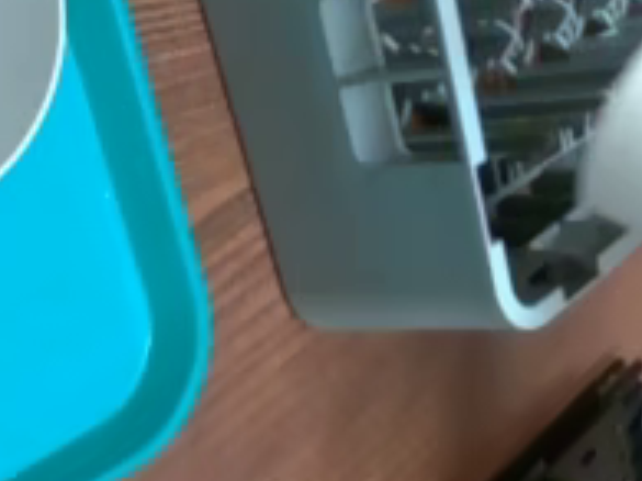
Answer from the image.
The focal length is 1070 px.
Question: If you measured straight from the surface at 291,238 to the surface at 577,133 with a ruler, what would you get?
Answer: ~180mm.

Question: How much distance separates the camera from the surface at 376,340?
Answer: ~481mm.

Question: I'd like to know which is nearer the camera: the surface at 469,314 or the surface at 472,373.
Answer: The surface at 469,314.

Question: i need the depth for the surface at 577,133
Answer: ~528mm.

